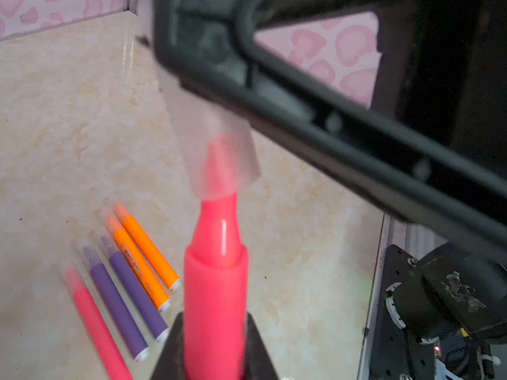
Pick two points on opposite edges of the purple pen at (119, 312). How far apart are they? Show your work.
Actual span: about 13.6 cm
Edges: (80, 238), (144, 359)
Span in pixels = sqrt((144 - 80)^2 + (359 - 238)^2) = 137 px
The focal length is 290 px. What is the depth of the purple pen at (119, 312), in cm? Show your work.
Depth = focal length * actual span / span in pixels = 290 * 13.6 / 137 = 28.8 cm
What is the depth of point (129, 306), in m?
0.298
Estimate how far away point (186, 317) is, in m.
0.065
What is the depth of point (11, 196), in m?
0.336
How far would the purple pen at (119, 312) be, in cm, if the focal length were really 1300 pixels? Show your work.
Depth = focal length * actual span / span in pixels = 1300 * 13.6 / 137 = 129.1 cm
